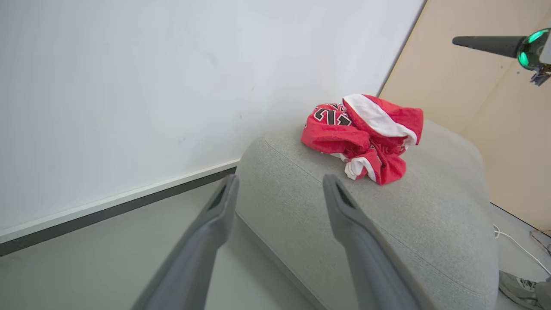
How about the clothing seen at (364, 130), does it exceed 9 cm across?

yep

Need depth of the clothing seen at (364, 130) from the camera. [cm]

41.4 cm

